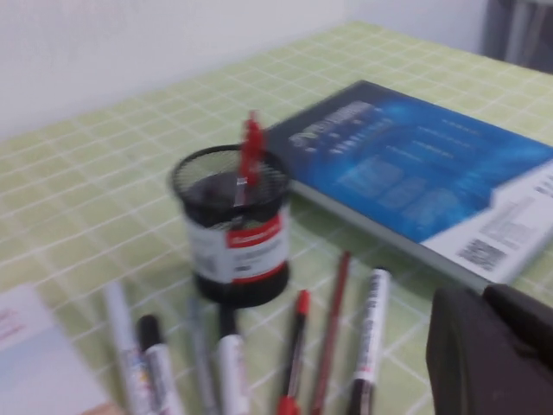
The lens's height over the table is 312 millimeters.
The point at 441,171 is 35 millimeters above the table.
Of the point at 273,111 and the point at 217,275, the point at 217,275 is higher.
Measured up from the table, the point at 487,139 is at 36 millimeters.
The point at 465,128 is 37 millimeters above the table.
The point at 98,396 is 23 millimeters above the table.
